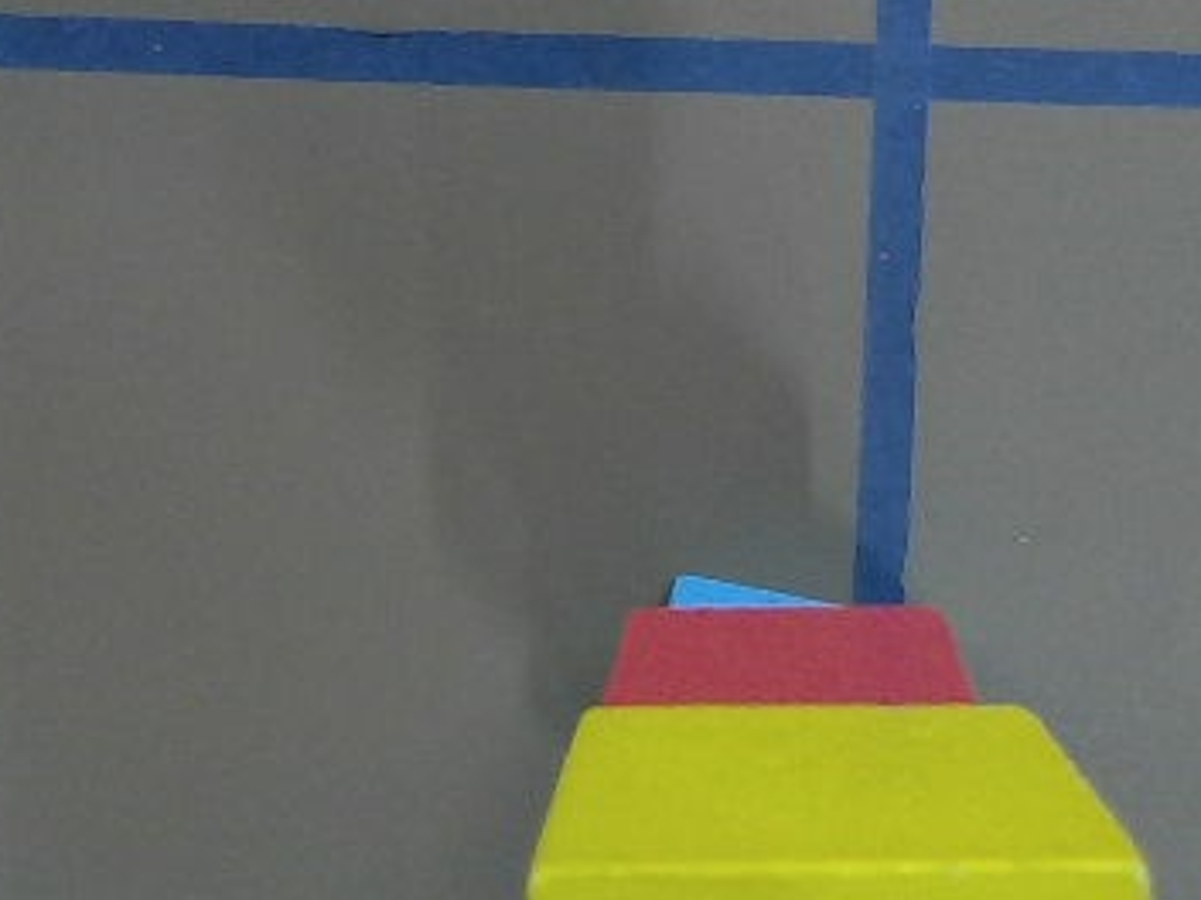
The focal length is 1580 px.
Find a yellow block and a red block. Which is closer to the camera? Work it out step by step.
Yellow block: pixel (755, 867), depth ≈ 14.6 cm
Red block: pixel (875, 652), depth ≈ 22.6 cm
Comparison: 14.6 < 22.6
Answer: yellow block
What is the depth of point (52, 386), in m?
0.297
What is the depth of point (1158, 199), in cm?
28.8
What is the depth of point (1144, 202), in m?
0.289
